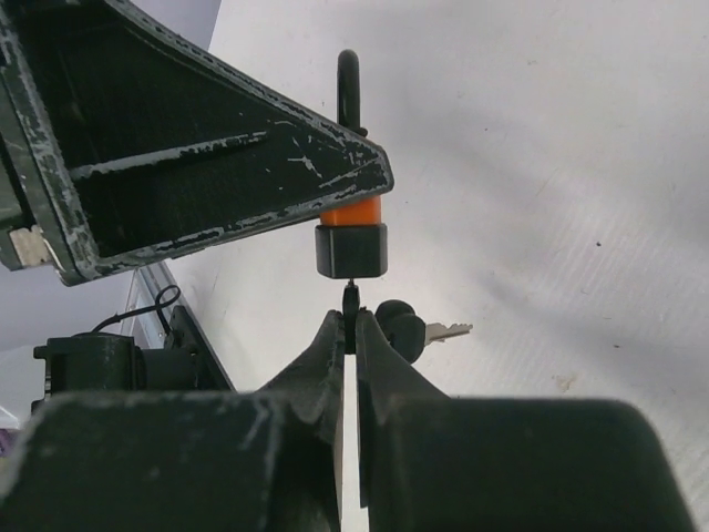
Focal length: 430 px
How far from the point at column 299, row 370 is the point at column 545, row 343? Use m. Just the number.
0.145
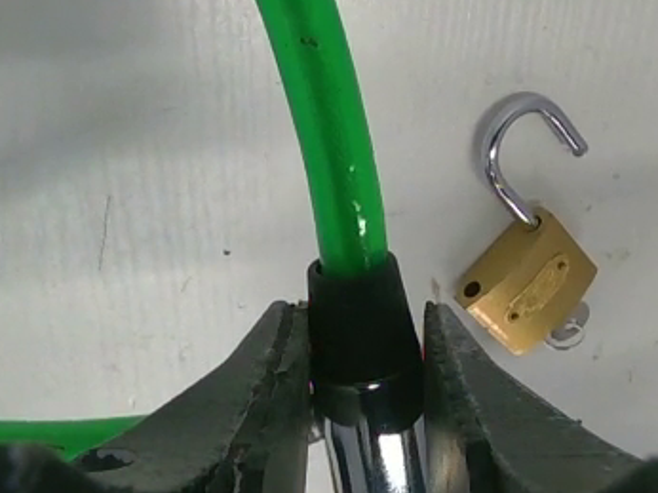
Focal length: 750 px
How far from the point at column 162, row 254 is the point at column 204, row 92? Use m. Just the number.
0.052
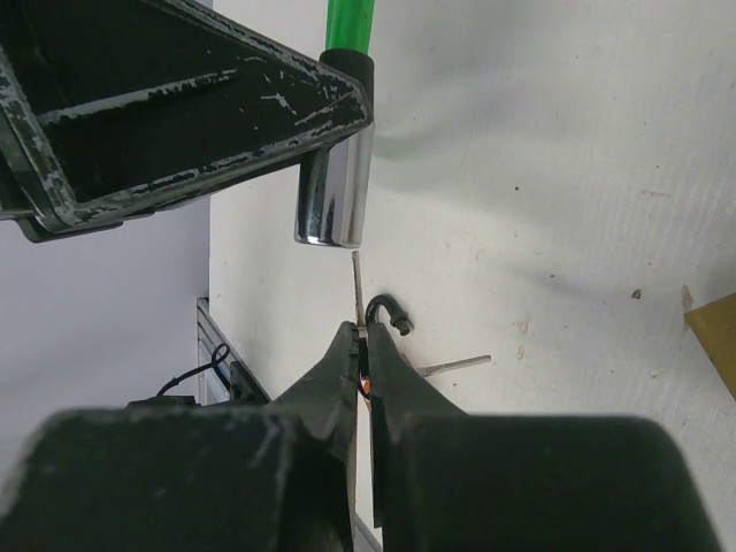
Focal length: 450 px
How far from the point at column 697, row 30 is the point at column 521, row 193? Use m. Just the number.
0.080
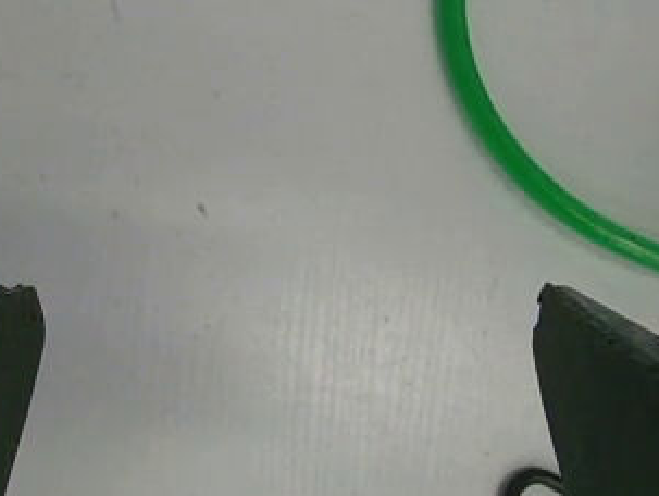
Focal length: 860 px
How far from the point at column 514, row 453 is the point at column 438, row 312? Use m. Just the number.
0.068
